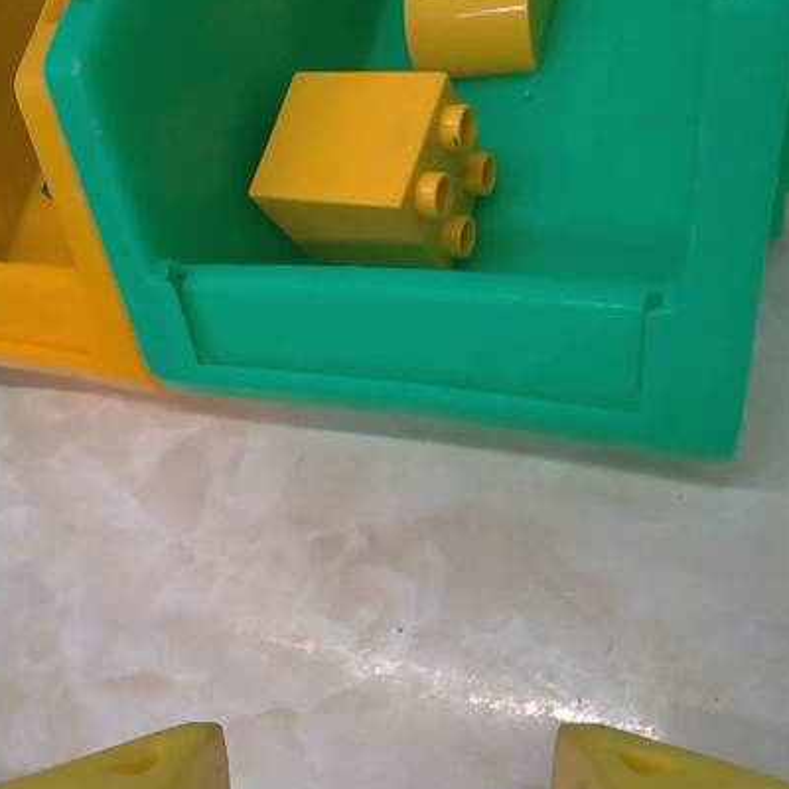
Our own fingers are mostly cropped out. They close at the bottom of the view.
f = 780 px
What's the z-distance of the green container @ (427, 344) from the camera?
~138 mm.
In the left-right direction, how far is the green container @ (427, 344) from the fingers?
7 mm right.
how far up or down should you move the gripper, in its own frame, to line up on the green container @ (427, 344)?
33 mm up.
